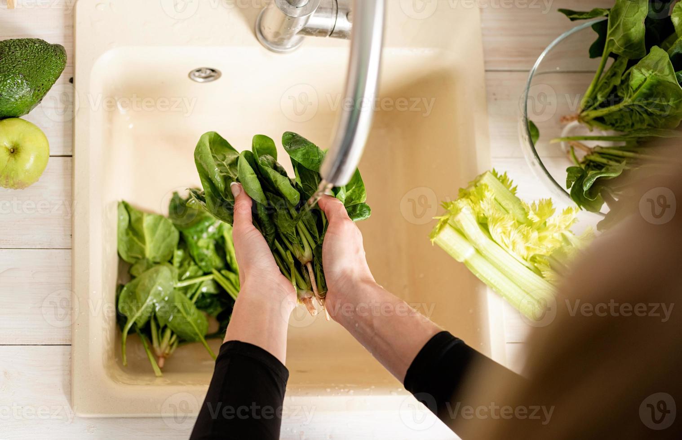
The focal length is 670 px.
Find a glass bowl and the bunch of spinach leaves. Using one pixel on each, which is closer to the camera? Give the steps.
Glass bowl: at (556, 104), depth ≈ 72.6 cm
Bunch of spinach leaves: at (277, 201), depth ≈ 60.3 cm
Comparison: 60.3 < 72.6
Closer to the camera: bunch of spinach leaves
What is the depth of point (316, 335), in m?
0.72
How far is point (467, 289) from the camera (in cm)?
67.1
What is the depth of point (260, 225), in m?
0.61
